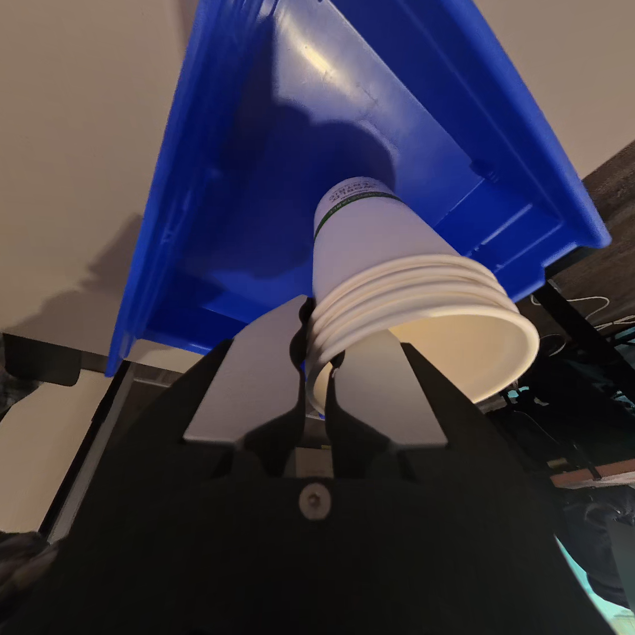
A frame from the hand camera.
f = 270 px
- i need the depth for the surface at 609,491
Give it in centimetres. Leave out the unit.
= 101.7
- distance from camera to the surface at 503,161, in centimetres? Leave out the unit.
= 15.8
- Give me the depth of the surface at 461,185. Give it in centimetres. Leave out the unit.
= 22.0
- Which is nearer to us in this shot, the surface at 44,466 or the surface at 241,90?
= surface at 241,90
- In this image, which is closer: the surface at 193,190 or the surface at 1,506?
= surface at 193,190
